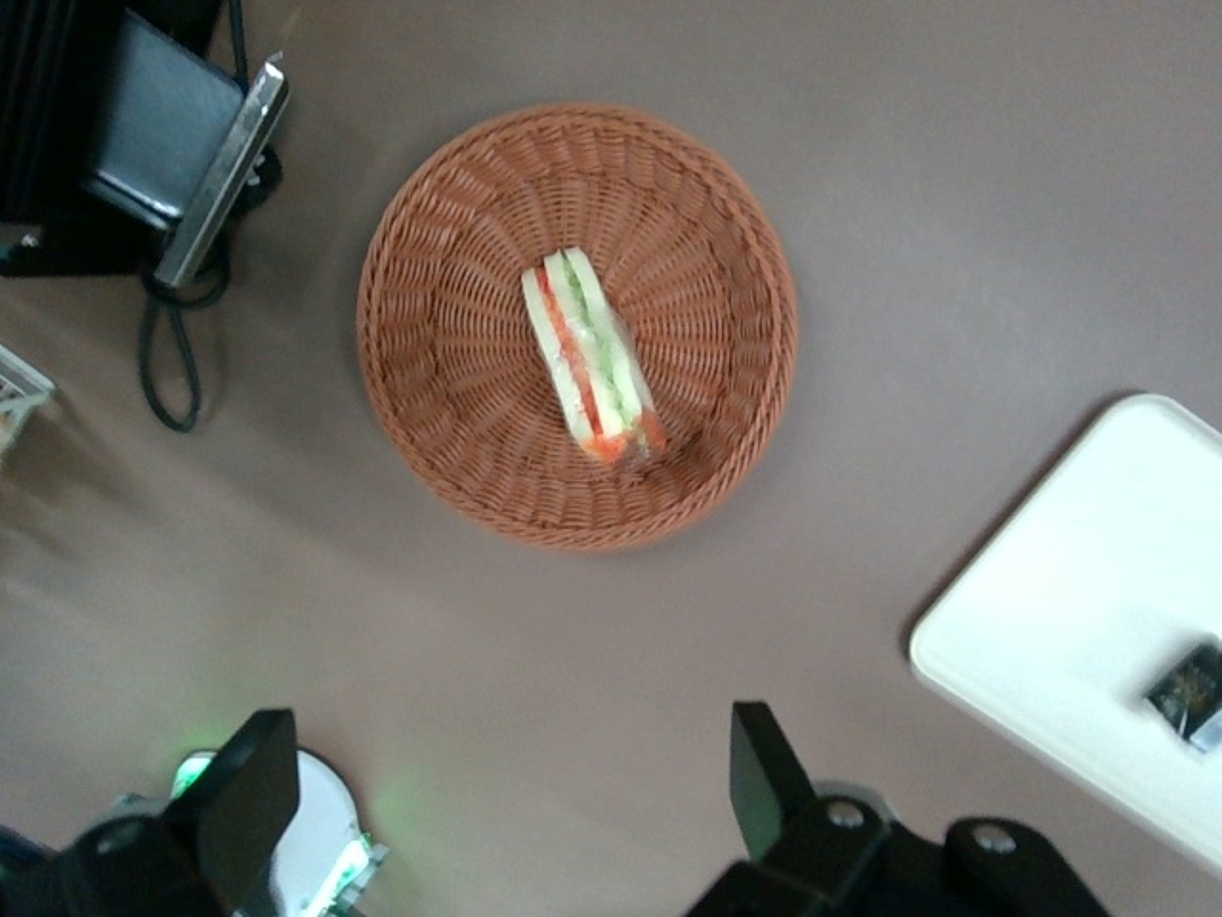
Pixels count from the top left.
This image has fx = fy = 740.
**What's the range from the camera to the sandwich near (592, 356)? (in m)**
0.455 meters.

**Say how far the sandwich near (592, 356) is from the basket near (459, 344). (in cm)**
13.8 centimeters.

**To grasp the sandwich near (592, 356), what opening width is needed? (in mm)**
52 millimeters.

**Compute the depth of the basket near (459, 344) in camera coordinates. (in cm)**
54.6 centimeters.

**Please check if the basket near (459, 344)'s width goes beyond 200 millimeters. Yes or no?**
Yes.

